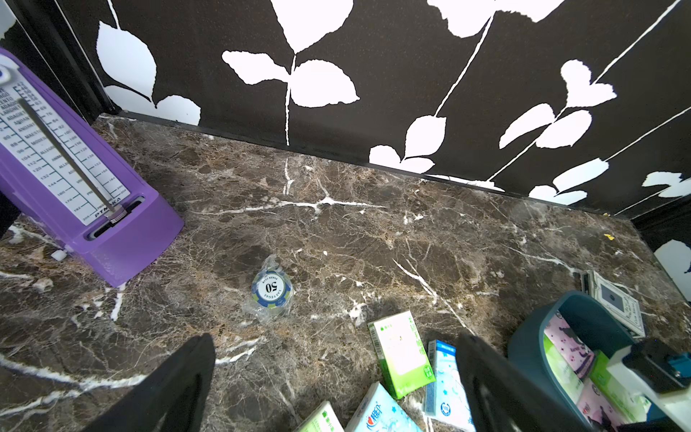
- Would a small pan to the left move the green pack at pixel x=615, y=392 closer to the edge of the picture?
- Yes.
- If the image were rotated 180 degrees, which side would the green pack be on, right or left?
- Left.
